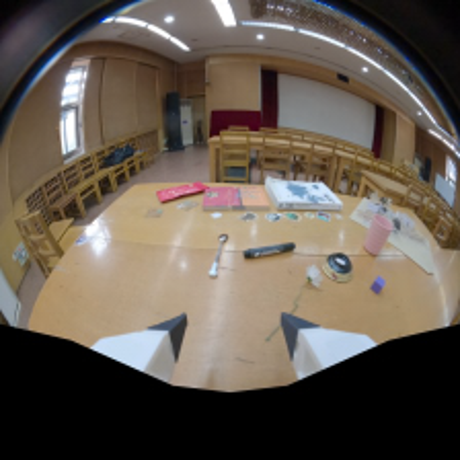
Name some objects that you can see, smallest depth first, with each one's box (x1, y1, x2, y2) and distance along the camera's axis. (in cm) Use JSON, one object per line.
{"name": "white artificial flower", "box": [306, 265, 322, 288], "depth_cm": 34.1}
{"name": "pink cup", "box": [363, 214, 392, 255], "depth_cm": 36.9}
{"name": "black marker", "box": [244, 242, 296, 259], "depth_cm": 41.7}
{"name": "pink book", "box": [203, 187, 242, 212], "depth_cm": 64.8}
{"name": "pink book", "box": [156, 183, 209, 203], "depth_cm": 70.8}
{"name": "wooden chair", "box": [343, 150, 376, 195], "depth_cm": 191.5}
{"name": "wooden chair", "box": [220, 131, 251, 183], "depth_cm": 203.3}
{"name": "wooden chair", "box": [259, 133, 292, 183], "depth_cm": 234.4}
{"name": "wooden chair", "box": [294, 142, 335, 187], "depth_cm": 239.8}
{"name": "wooden chair", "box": [90, 148, 117, 193], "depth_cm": 269.4}

